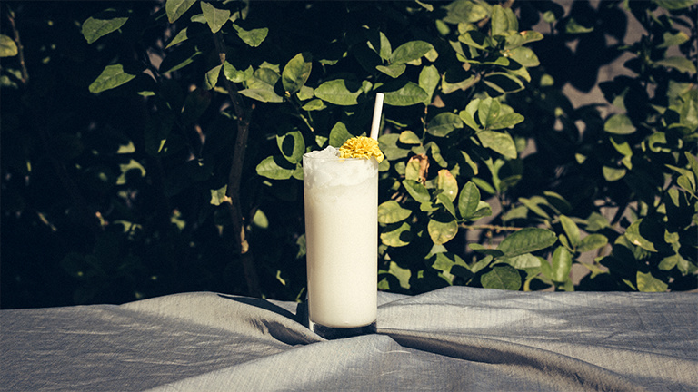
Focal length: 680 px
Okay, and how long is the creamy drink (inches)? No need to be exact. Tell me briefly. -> Around 6 inches, longest side.
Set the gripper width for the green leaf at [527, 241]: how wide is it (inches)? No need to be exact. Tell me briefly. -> 1 inch, roughly.
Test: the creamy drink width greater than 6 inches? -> nope
